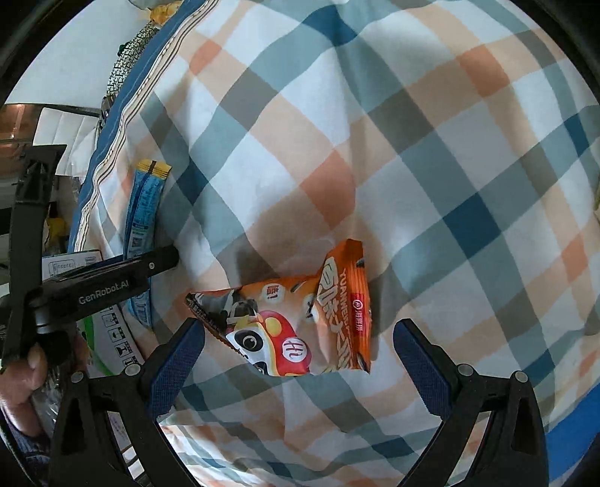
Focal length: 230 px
Kindly provide the distance between the surface at (379, 154) and the surface at (393, 171). Report lengths in centimeters. Roughly is fine. Leave out the unit. 1
For this image, determine the depth of the surface at (425, 242). Report lengths in centimeters. Roughly is fine. Leave out the unit. 11
Along the viewing direction, how far away is the surface at (212, 189), in centimeters? Roughly is fine. Leave out the unit. 13
Measure the straight-line distance from the surface at (168, 145) to the surface at (112, 233). Report lengths in centimeters. Roughly is fine. Leave out the unit. 13
Estimate the distance between the camera and the surface at (227, 359). Report lengths in centimeters. Roughly is fine. Leave out the unit. 16
Depth of the surface at (168, 145) from the viewer, in centimeters? Roughly is fine. Leave out the unit. 14
